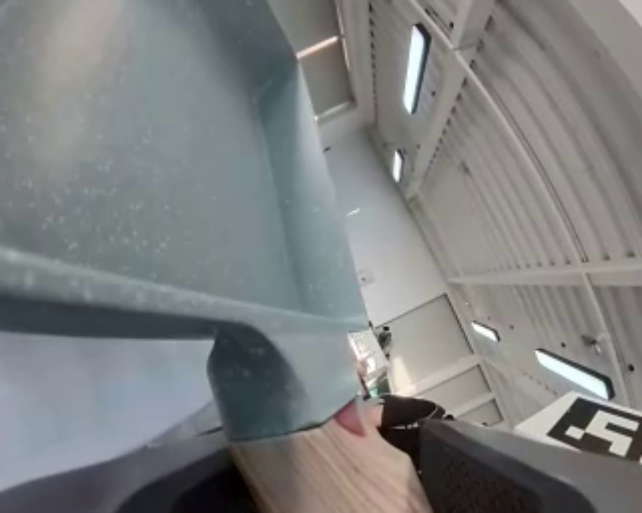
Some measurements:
Camera distance of the spot at pixel [572, 93]? Answer in a sentence. The depth is 1.29m.
Camera distance of the spot at pixel [424, 339]? Answer in a sentence. The depth is 5.20m.
Camera distance of the spot at pixel [590, 243]? Answer in a sentence. The depth is 1.66m.
Camera distance of the spot at pixel [550, 295]? Answer in a sentence. The depth is 2.42m.
